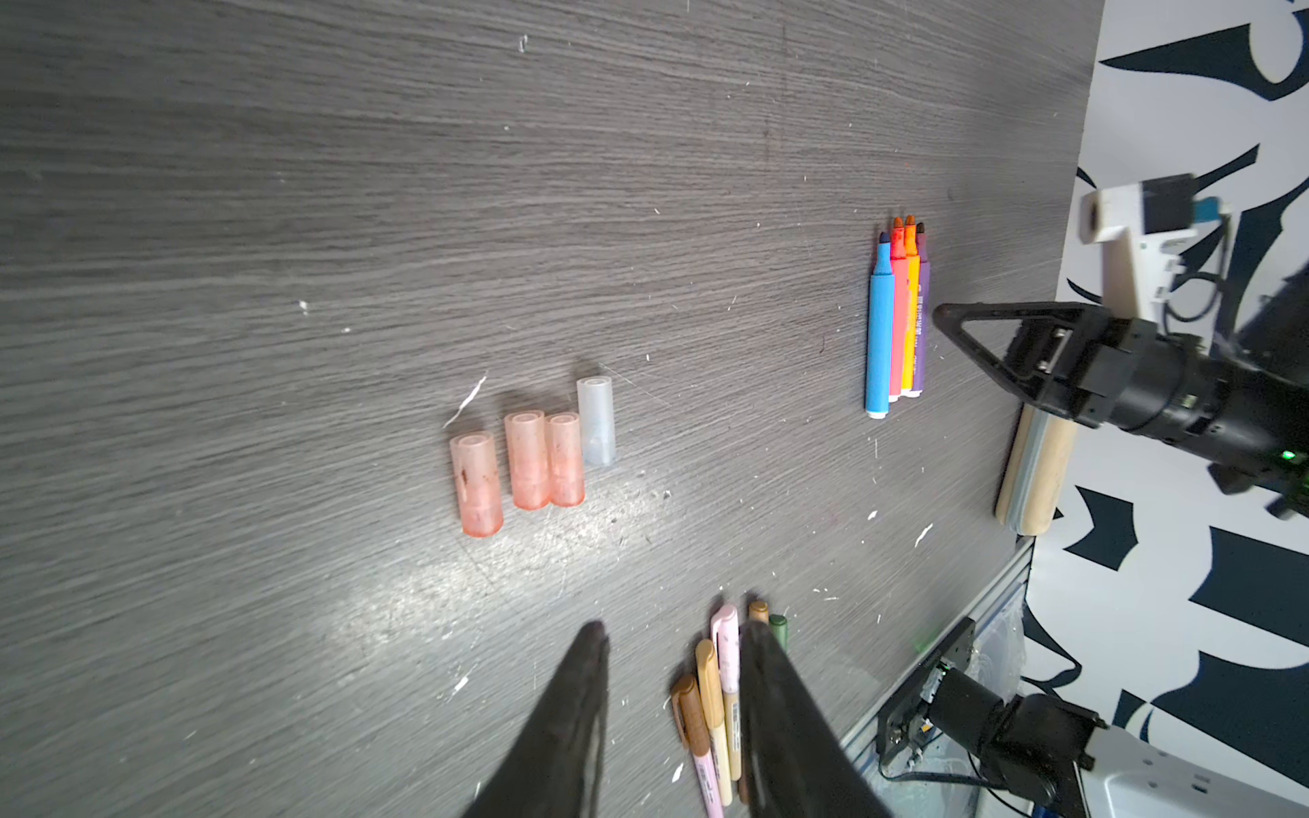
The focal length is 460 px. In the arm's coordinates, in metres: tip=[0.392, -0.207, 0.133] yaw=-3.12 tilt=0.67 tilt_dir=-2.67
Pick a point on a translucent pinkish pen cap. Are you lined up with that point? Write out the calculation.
Translucent pinkish pen cap: at (470, 447)
Going straight down, the gripper lands at: (504, 483)
Offset right in the picture ≈ -0.012 m
Offset up in the picture ≈ 0.016 m
Picture right, in the arm's axes = (cos(yaw), sin(yaw)) = (cos(-3.12), sin(-3.12)) = (-1.000, -0.022)
Picture up, in the arm's axes = (-sin(yaw), cos(yaw)) = (0.022, -1.000)
Move = offset right * picture right + offset up * picture up = -0.012 * (-1.000, -0.022) + 0.016 * (0.022, -1.000) = (0.012, -0.016) m
New position = tip + move = (0.392, -0.207) + (0.012, -0.016) = (0.404, -0.223) m
Distance to move = sqrt(0.012^2 + (-0.016)^2) = 0.02000 m
Lined up (within 0.02 m)? 0.02000 >= 0.02, so no
